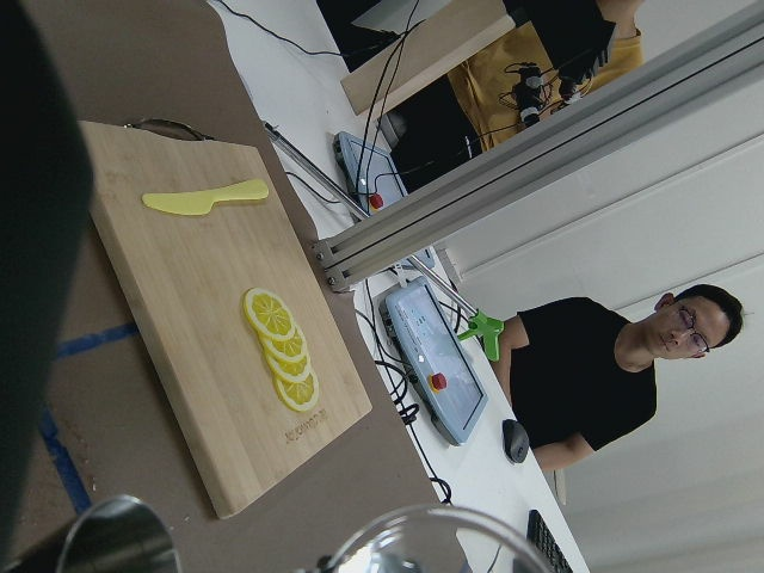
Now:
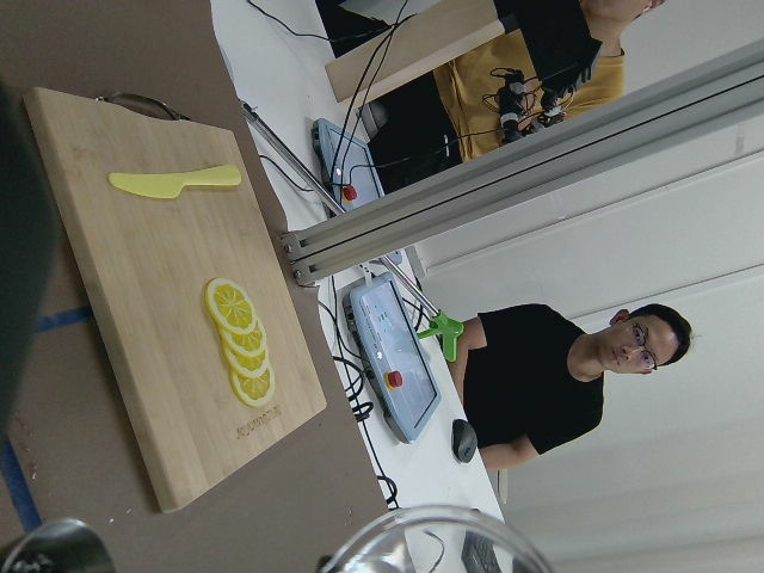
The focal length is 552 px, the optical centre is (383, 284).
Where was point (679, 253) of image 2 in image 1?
[721, 232]
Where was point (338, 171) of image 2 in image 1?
[363, 181]
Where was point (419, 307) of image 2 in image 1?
[456, 309]
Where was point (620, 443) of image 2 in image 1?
[679, 434]
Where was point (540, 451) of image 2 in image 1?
[595, 448]
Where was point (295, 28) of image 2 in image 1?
[308, 47]
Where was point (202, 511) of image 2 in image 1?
[258, 517]
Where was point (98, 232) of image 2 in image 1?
[136, 250]
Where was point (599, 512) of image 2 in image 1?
[665, 508]
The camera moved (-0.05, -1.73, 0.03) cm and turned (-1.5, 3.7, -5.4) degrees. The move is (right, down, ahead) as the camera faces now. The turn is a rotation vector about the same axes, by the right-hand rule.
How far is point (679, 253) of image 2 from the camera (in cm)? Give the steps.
Same point in image 1: (721, 232)
Lens distortion: small
With the camera's turn undone = (721, 232) rotated by (1.5, -3.7, 5.4) degrees = (678, 249)
Shift in y = 249 - 253 = -4 px, too small to triangulate
Depth by eye: about 224.6 cm
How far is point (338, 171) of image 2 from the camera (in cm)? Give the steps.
Same point in image 1: (363, 181)
Lens distortion: small
With the camera's turn undone = (363, 181) rotated by (1.5, -3.7, 5.4) degrees = (338, 162)
Shift in y = 162 - 171 = -9 px, too small to triangulate
Depth by eye: about 107.3 cm
